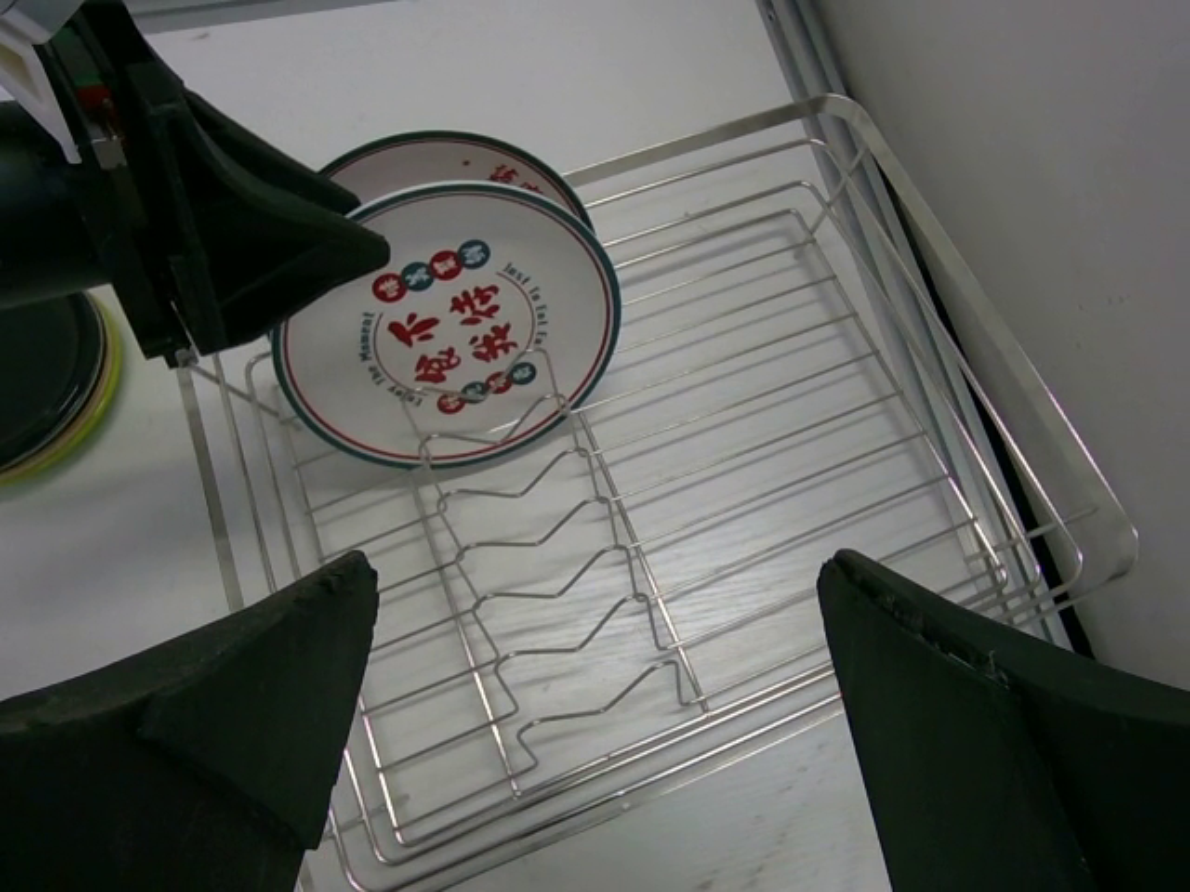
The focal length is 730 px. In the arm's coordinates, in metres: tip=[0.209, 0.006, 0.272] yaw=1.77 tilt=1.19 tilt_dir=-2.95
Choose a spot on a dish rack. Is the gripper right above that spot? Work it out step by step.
Dish rack: pixel (601, 627)
Spot straight below the gripper: (596, 666)
Error right in the picture: about 0.002 m
Error up in the picture: about 0.022 m
Picture right, in the arm's axes = (cos(yaw), sin(yaw)) = (cos(1.77), sin(1.77)) = (-0.198, 0.980)
Picture up, in the arm's axes = (-sin(yaw), cos(yaw)) = (-0.980, -0.198)
Move = error right * picture right + error up * picture up = 0.002 * (-0.198, 0.980) + 0.022 * (-0.980, -0.198) = (-0.022, -0.002) m
New position = tip + move = (0.209, 0.006) + (-0.022, -0.002) = (0.187, 0.004) m
Length of the move = sqrt((-0.022)^2 + (-0.002)^2) = 0.022 m
Lined up (within 0.02 m)? 0.022 >= 0.02, so no
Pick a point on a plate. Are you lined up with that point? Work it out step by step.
Plate: pixel (436, 361)
Spot straight below the gripper: (596, 666)
Error right in the picture: about -0.084 m
Error up in the picture: about 0.152 m
Picture right, in the arm's axes = (cos(yaw), sin(yaw)) = (cos(1.77), sin(1.77)) = (-0.198, 0.980)
Picture up, in the arm's axes = (-sin(yaw), cos(yaw)) = (-0.980, -0.198)
Move = error right * picture right + error up * picture up = -0.084 * (-0.198, 0.980) + 0.152 * (-0.980, -0.198) = (-0.132, -0.112) m
New position = tip + move = (0.209, 0.006) + (-0.132, -0.112) = (0.077, -0.106) m
Length of the move = sqrt((-0.132)^2 + (-0.112)^2) = 0.173 m
Lined up (within 0.02 m)? 0.173 >= 0.02, so no
